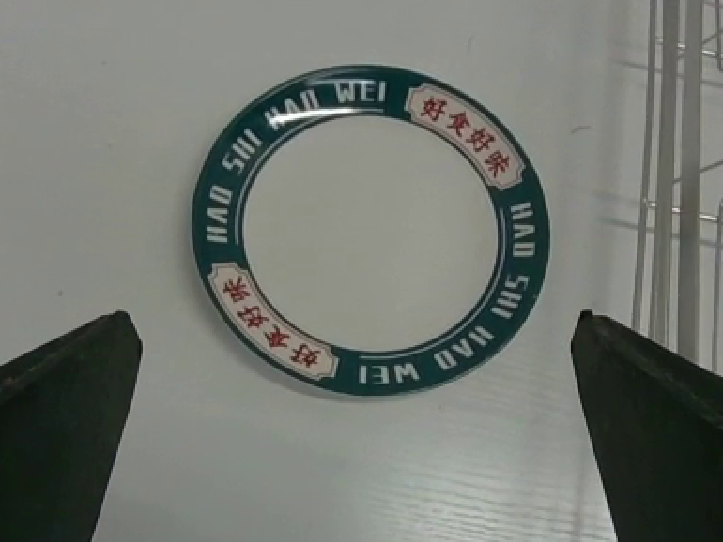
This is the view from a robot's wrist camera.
**Question:** So how far away from us is pixel <295, 107> in this picture? Use cm.
**Answer:** 39.9

**Question:** From the camera, how far is pixel <631, 443>? Use cm.
**Answer:** 11.6

**Question:** Estimate how far from the lens pixel <513, 437> is. Use cm.
**Answer:** 35.6

**Question:** How far away does pixel <690, 32> sit from the point where this was shot? Use cm.
**Answer:** 33.4

**Question:** Where along the depth axis is pixel <425, 47>, counting from the camera? Use cm.
**Answer:** 43.0

**Question:** Depth order question: does pixel <222, 214> come after pixel <654, 353> going away from the camera?
**Answer:** yes

